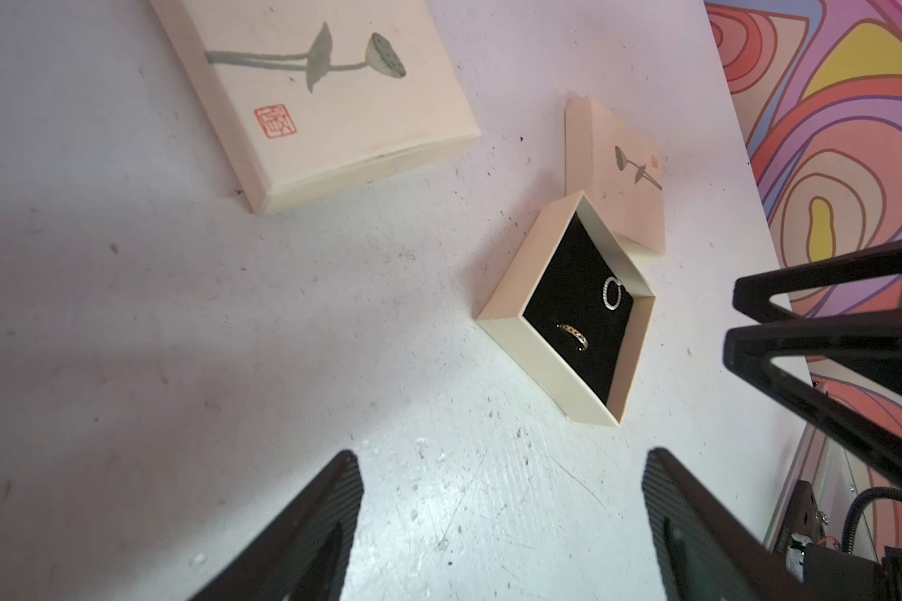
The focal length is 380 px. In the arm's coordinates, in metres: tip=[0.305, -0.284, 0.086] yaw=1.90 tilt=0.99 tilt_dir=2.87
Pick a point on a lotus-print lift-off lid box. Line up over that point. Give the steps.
Lotus-print lift-off lid box: pixel (296, 18)
Where the gripper would land: (383, 439)
Error right in the image ≈ -0.056 m
Error up in the image ≈ 0.124 m
Image right, in the arm's axes = (cos(yaw), sin(yaw)) = (cos(1.90), sin(1.90)) = (-0.323, 0.946)
Image up, in the arm's axes = (-sin(yaw), cos(yaw)) = (-0.946, -0.323)
Move = error right * image right + error up * image up = -0.056 * (-0.323, 0.946) + 0.124 * (-0.946, -0.323) = (-0.099, -0.093) m
New position = tip + move = (0.305, -0.284) + (-0.099, -0.093) = (0.206, -0.377) m
Length of the move = sqrt((-0.099)^2 + (-0.093)^2) = 0.136 m
Already lined up (within 0.02 m)? 0.136 >= 0.02, so no
